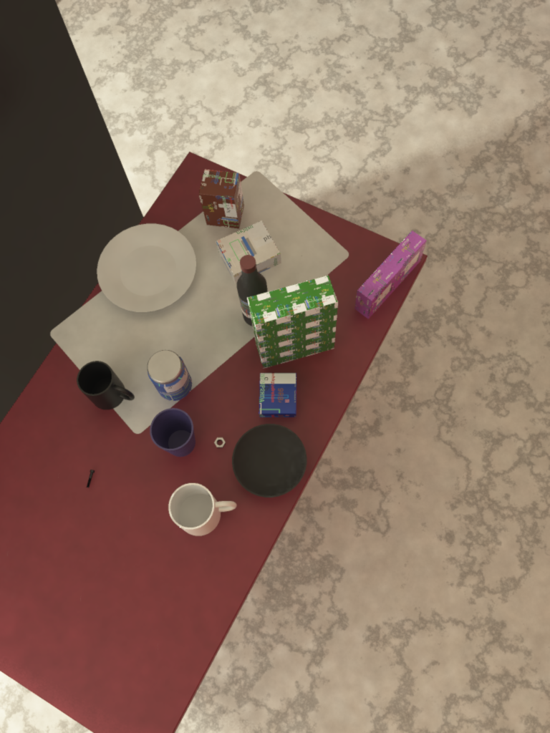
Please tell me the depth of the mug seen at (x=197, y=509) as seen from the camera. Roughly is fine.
About 1.4 metres.
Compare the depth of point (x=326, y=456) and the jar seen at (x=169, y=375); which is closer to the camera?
The jar seen at (x=169, y=375).
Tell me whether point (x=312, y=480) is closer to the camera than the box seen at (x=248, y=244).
No.
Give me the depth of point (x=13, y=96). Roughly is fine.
About 1.4 metres.
